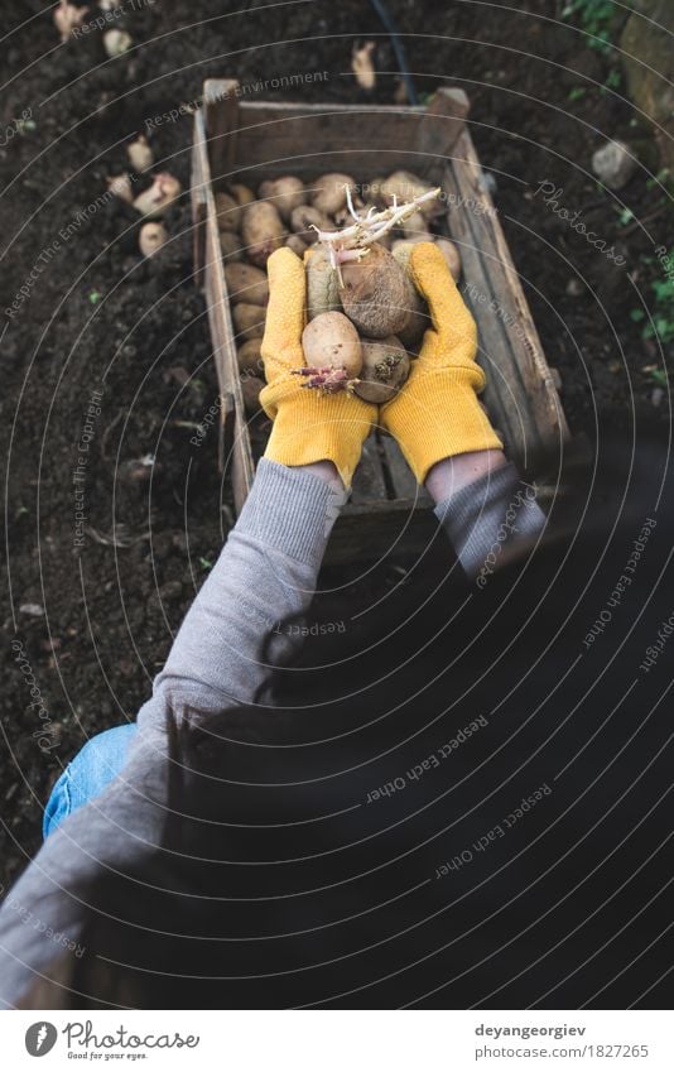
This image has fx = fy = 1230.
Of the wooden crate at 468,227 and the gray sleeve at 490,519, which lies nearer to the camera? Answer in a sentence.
For the wooden crate at 468,227 versus the gray sleeve at 490,519, closer to the camera is the gray sleeve.

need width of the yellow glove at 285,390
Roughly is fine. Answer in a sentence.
The true width of the yellow glove at 285,390 is 10 centimeters.

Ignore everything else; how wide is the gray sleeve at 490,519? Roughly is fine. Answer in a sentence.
The width across the gray sleeve at 490,519 works out to 8 centimeters.

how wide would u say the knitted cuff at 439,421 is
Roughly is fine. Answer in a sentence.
The width across the knitted cuff at 439,421 works out to 8 centimeters.

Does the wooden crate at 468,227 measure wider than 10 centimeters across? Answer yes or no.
yes

